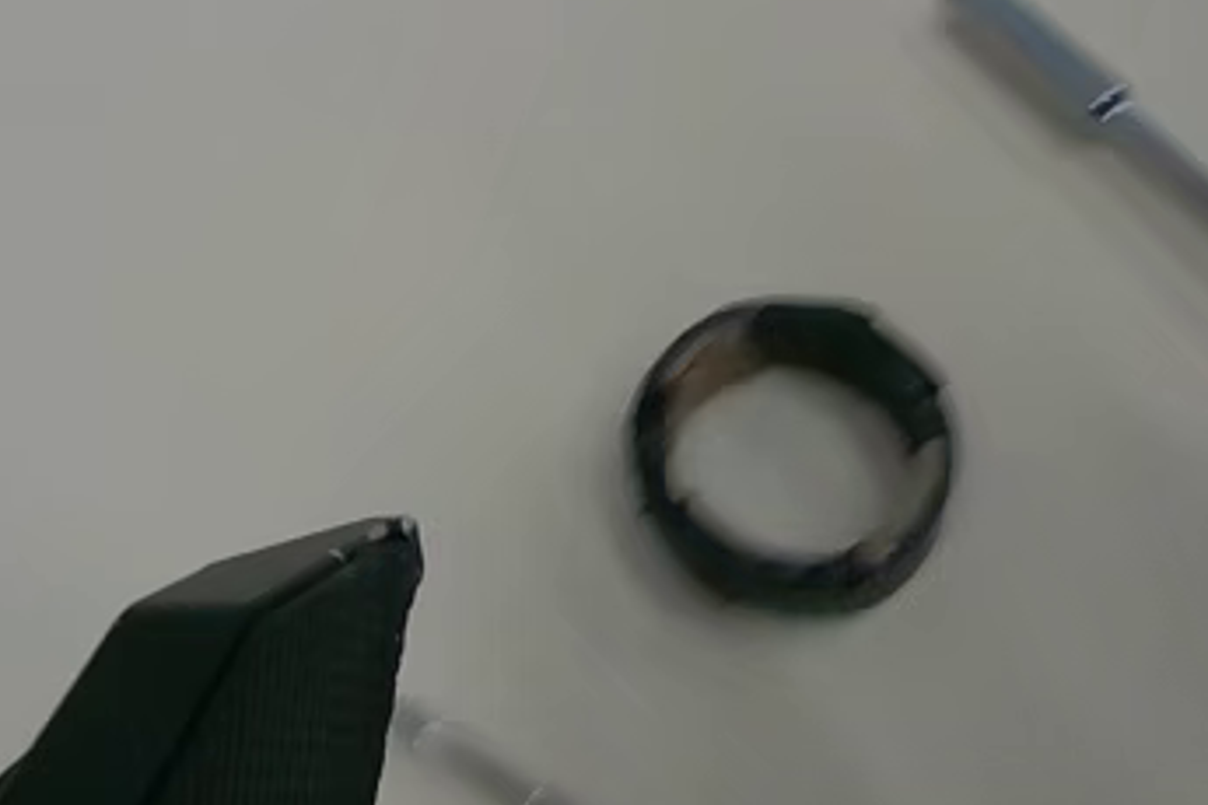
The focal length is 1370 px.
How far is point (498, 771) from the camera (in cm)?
18.4
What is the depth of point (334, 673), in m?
0.09
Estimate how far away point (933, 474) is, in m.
0.18
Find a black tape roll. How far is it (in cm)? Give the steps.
Pixel: (828, 337)
Opposite edges: (632, 456), (954, 456)
Size in the image = 954 - 632 = 322 px
Physical size ~ 4.4 cm
Distance = focal length * physical size / size in the image = 1370 * 4.4 / 322 = 18.7 cm
